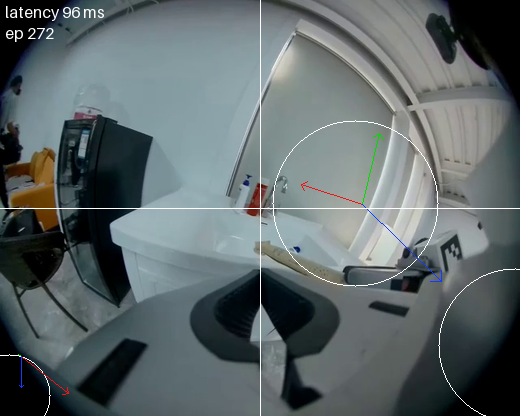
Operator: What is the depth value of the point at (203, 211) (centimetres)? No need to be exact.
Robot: 53 centimetres
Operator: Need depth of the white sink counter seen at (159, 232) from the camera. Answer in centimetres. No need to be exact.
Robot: 26 centimetres
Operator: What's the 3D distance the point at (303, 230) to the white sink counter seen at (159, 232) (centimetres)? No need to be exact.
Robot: 76 centimetres
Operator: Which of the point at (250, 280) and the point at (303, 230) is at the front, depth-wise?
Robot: the point at (250, 280)
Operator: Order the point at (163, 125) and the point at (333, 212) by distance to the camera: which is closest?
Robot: the point at (163, 125)
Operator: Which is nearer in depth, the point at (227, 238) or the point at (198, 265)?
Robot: the point at (198, 265)
